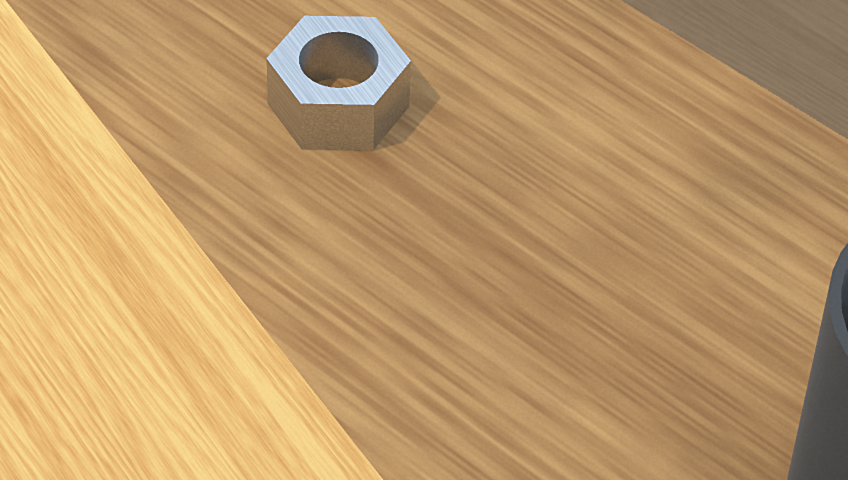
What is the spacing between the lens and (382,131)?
0.817 m

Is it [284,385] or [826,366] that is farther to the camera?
[284,385]

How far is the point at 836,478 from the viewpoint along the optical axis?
662 millimetres

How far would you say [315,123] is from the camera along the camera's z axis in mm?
807

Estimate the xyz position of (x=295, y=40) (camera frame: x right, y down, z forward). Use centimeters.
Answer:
(-4.0, -6.2, 81.9)

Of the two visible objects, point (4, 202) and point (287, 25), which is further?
point (287, 25)

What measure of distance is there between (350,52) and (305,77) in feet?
0.083

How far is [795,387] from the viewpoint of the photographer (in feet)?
2.490

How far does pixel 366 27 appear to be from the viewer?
0.823 m

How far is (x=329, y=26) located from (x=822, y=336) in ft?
0.757

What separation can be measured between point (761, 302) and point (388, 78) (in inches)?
5.23

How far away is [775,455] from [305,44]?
0.197m

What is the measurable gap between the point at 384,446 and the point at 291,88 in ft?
0.412

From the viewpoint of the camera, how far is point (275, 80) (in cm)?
81.3

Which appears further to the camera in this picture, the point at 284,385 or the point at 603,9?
the point at 603,9

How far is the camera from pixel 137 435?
740 mm

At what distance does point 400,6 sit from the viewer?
2.820ft

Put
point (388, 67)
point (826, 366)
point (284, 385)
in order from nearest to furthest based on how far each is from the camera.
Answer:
point (826, 366) < point (284, 385) < point (388, 67)

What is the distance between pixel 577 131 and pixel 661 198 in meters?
0.037

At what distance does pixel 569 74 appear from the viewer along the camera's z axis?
841mm

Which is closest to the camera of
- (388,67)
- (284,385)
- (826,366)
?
(826,366)

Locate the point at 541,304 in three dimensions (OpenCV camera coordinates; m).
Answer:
(0.035, 0.019, 0.777)

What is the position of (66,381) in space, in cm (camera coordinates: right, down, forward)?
(-10.2, 4.0, 75.3)
